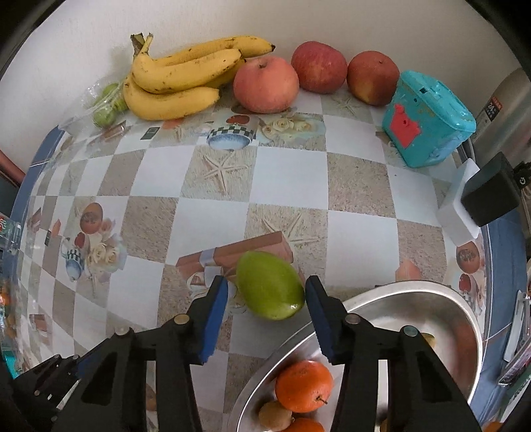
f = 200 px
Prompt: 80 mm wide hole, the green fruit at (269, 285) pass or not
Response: Yep.

